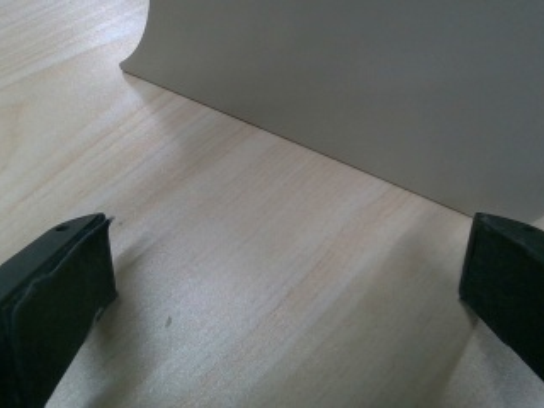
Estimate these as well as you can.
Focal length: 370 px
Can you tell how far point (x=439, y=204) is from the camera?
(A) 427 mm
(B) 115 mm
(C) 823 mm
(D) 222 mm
(B) 115 mm

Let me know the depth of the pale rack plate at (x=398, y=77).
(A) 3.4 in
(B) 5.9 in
(A) 3.4 in

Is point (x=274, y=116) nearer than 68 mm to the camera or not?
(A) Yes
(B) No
(B) No

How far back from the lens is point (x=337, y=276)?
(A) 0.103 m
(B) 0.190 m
(A) 0.103 m

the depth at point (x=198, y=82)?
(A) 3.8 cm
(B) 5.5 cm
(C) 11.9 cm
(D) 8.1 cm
(C) 11.9 cm

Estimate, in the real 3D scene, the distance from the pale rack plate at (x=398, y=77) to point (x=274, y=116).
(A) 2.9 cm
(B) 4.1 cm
(B) 4.1 cm

